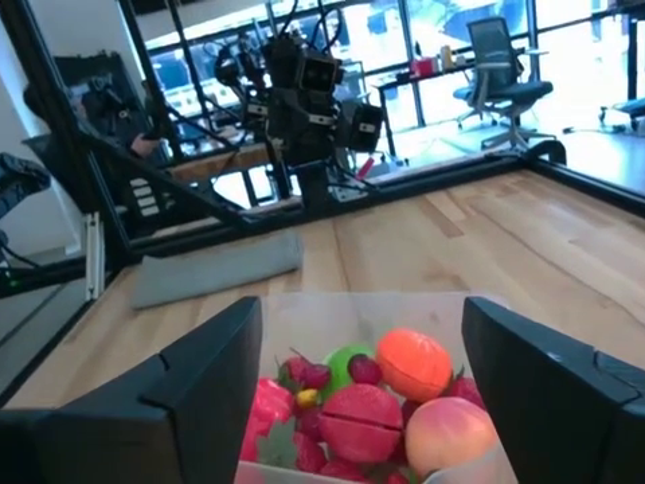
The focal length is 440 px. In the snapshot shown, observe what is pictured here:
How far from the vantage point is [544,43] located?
11.883 feet

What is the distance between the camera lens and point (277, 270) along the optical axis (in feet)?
1.941

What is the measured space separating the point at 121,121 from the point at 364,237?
5.169 ft

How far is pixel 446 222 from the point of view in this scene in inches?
24.46

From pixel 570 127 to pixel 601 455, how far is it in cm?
435.7

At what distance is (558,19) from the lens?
358.8 centimetres

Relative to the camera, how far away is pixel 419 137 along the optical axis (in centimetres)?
420.9

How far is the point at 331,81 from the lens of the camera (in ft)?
1.849

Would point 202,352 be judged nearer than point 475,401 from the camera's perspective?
Yes

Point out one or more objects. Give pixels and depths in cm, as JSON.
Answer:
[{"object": "pink peach-like fruit", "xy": [448, 437], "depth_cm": 23.7}, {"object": "orange ball", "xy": [413, 362], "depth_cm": 28.6}]

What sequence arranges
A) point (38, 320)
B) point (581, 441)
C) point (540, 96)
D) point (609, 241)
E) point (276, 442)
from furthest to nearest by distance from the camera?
1. point (540, 96)
2. point (38, 320)
3. point (609, 241)
4. point (276, 442)
5. point (581, 441)

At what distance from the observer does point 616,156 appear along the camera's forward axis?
3.094m

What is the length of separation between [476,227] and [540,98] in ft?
11.075

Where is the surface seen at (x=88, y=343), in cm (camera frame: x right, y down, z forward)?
(-28.1, 12.1, 52.9)

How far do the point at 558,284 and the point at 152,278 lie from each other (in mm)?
547

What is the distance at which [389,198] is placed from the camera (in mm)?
764

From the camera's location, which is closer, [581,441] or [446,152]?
[581,441]

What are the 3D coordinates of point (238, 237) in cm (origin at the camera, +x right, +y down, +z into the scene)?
(-14.7, -0.8, 77.3)
